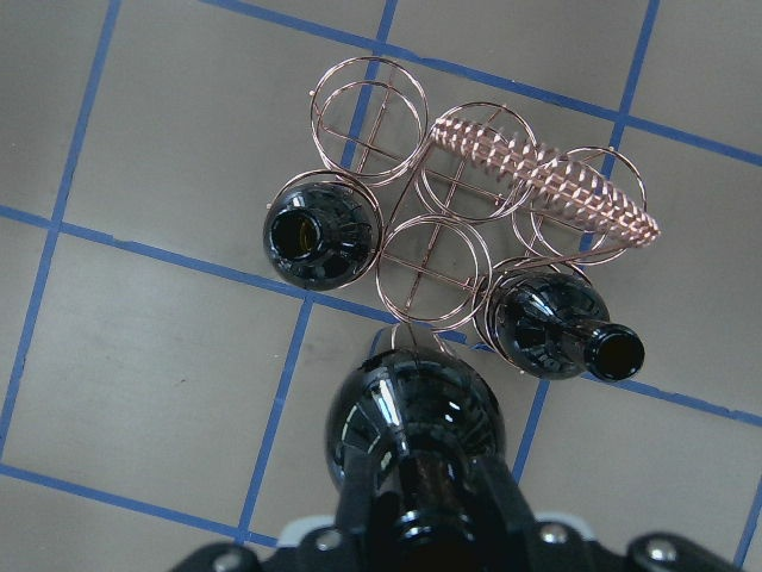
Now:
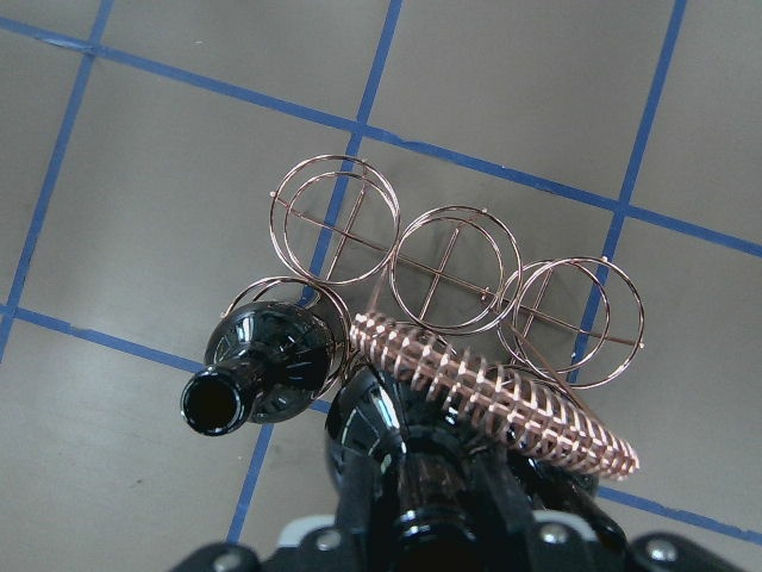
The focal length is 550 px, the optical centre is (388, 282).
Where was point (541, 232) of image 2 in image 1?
[548, 142]
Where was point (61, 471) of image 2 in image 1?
[109, 373]
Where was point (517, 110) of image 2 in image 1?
[525, 27]
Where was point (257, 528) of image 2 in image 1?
[292, 422]
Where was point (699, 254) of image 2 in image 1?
[692, 160]
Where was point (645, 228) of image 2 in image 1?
[644, 136]
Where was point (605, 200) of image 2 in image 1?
[606, 111]
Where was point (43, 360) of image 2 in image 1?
[88, 271]
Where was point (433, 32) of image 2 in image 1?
out of view
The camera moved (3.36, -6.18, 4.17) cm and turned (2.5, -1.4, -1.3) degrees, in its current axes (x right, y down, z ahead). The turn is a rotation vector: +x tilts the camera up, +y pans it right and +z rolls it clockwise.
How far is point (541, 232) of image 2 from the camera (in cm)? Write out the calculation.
Match in image 1: (548, 142)
Lens distortion: small
Corrected for the turn = (548, 142) rotated by (-2.5, 1.4, 1.3) degrees = (564, 170)
Disparity in y = 170 - 232 = -62 px
Pixels from centre = 170 - 282 = -112 px
Depth = (focal length * move down - pixels from centre * move ahead) / disparity = (550 * (-6.18) - (-112) * 4.17) / (-62) = (-3399 - (-467.04)) / (-62) = -2931.96 / (-62) = 47.3 cm
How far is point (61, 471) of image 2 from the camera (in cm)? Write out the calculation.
Match in image 1: (109, 373)
Lens distortion: small
Corrected for the turn = (109, 373) rotated by (-2.5, 1.4, 1.3) degrees = (121, 390)
Disparity in y = 390 - 471 = -81 px
Pixels from centre = 390 - 282 = 108 px
Depth = (focal length * move down - pixels from centre * move ahead) / disparity = (550 * (-6.18) - 108 * 4.17) / (-81) = (-3399 - 450.36) / (-81) = -3849.36 / (-81) = 47.5 cm
